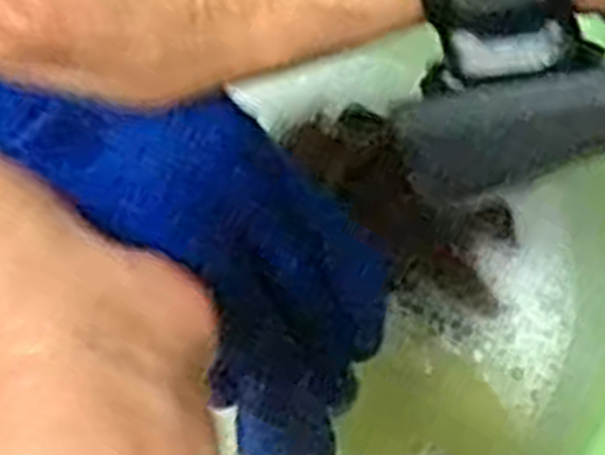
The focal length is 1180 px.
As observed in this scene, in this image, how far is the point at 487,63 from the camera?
29.5 centimetres

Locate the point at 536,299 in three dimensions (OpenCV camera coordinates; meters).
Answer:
(0.128, 0.040, 0.644)

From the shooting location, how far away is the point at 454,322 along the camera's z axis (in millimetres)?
645

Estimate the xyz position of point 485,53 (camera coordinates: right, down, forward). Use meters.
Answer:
(0.046, -0.044, 0.294)

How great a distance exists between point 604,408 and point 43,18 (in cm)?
39.1

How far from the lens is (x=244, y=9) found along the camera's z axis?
0.967ft

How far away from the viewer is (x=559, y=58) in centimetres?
28.9

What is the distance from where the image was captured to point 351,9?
0.286 metres

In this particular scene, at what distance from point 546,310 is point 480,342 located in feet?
0.132

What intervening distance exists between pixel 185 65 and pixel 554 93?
3.65 inches

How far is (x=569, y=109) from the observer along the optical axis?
29.4cm

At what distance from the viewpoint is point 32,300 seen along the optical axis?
9.67 inches

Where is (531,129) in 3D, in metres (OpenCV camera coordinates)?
(0.059, -0.025, 0.301)

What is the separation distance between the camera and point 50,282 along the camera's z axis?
247mm

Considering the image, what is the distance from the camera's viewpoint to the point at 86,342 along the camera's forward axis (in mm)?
243
